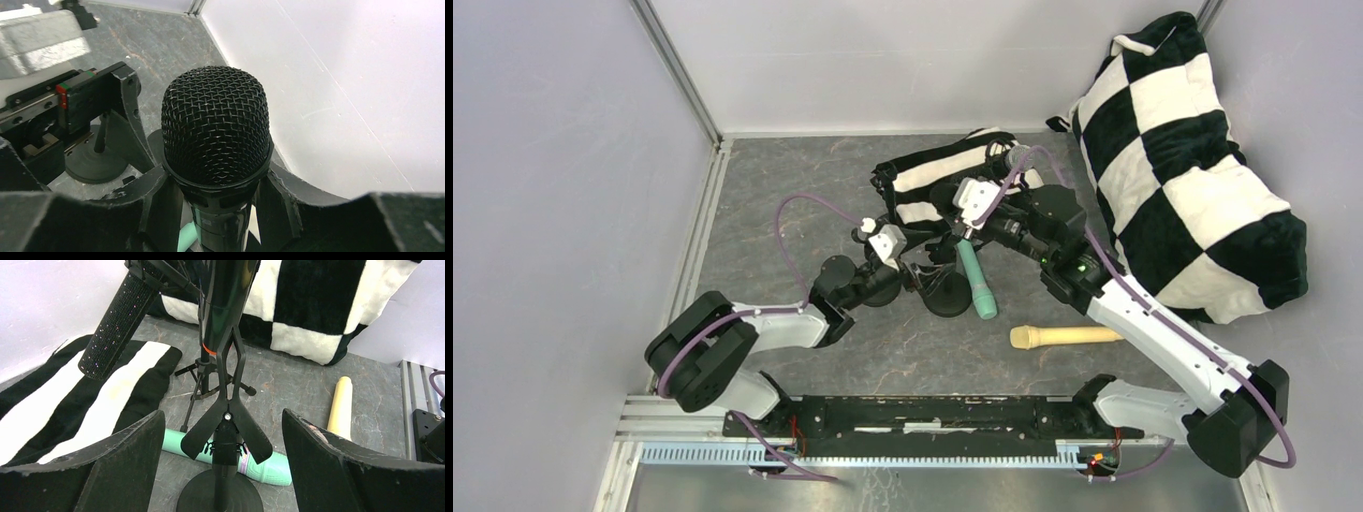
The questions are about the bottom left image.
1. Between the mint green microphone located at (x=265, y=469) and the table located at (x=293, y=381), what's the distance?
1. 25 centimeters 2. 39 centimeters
1
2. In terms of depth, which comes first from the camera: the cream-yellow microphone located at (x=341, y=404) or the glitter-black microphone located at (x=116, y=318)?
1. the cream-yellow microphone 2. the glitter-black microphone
2
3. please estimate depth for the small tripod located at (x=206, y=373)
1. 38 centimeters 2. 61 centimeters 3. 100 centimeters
1
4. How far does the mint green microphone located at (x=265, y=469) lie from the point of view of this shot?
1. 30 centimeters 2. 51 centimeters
1
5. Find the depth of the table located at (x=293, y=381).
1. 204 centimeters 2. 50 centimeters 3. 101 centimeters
2
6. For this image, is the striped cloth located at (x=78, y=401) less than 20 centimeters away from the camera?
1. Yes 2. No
2
